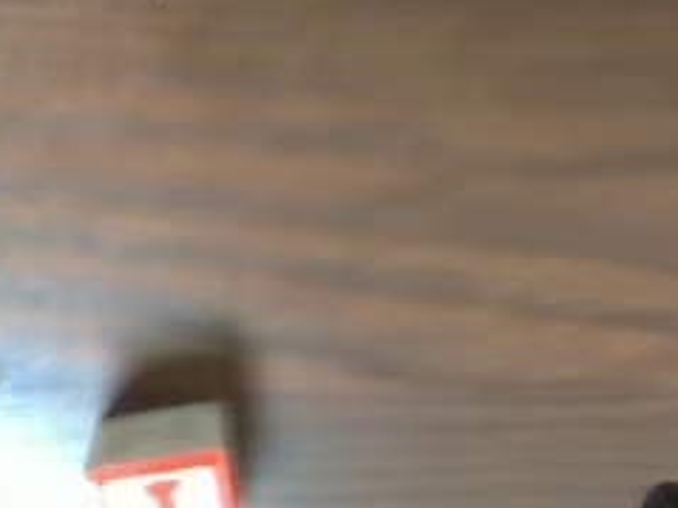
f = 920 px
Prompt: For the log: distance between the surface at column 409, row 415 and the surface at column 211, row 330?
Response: A string stretched from the surface at column 409, row 415 to the surface at column 211, row 330 would measure 2.0 inches.

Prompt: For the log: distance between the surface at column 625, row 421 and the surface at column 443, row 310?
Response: A string stretched from the surface at column 625, row 421 to the surface at column 443, row 310 would measure 2.0 inches.

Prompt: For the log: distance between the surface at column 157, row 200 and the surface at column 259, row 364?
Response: A string stretched from the surface at column 157, row 200 to the surface at column 259, row 364 would measure 1.8 inches.

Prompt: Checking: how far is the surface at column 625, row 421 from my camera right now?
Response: The surface at column 625, row 421 has a depth from the camera of 9.2 inches.

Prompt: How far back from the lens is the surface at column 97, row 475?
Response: The range from the camera to the surface at column 97, row 475 is 7.3 inches.

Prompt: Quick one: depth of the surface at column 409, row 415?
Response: The camera sees the surface at column 409, row 415 at a depth of 8.9 inches.

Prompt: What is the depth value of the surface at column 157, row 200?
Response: In camera coordinates, the surface at column 157, row 200 has a depth of 8.2 inches.

